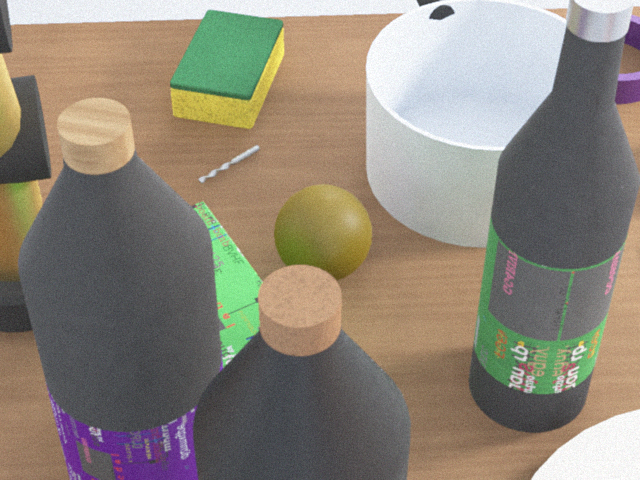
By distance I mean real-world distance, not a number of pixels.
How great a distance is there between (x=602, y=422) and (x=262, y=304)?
0.379 meters

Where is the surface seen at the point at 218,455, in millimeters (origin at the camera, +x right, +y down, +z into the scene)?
(-39, 83, 492)

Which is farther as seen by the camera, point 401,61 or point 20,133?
point 401,61

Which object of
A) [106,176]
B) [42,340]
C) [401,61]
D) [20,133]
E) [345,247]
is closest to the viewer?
[106,176]

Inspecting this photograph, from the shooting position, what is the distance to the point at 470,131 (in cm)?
98.6

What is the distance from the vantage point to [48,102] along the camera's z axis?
101.6 cm

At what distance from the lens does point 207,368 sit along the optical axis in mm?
610

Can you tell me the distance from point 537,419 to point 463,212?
16.5cm

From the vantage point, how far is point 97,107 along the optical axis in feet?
1.740

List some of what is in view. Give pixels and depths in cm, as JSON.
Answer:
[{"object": "ball", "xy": [323, 230], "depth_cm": 83.4}]

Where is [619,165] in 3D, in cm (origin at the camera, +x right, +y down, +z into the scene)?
(15.4, -3.8, 65.7)

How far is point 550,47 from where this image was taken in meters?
0.954

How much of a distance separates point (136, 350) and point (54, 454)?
0.811 ft

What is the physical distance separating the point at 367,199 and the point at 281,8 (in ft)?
5.565

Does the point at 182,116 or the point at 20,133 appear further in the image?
the point at 182,116

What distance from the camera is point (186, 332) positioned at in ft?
1.889

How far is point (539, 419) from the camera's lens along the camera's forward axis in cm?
78.4

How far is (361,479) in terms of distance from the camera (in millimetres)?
486
